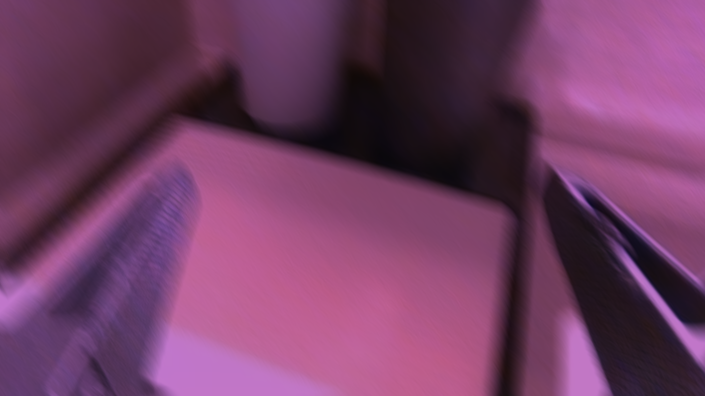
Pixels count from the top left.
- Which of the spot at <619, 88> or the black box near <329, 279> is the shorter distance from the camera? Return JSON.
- {"value": "black box near <329, 279>"}
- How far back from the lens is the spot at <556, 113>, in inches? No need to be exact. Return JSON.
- {"value_in": 14}
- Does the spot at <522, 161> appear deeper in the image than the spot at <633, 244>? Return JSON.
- {"value": true}
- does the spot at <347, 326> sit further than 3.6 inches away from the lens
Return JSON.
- {"value": true}
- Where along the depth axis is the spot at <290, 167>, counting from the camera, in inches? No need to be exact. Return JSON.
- {"value_in": 10}
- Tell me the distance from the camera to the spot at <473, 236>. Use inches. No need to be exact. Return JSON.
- {"value_in": 9}
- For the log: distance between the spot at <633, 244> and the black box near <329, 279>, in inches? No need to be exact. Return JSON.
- {"value_in": 5}
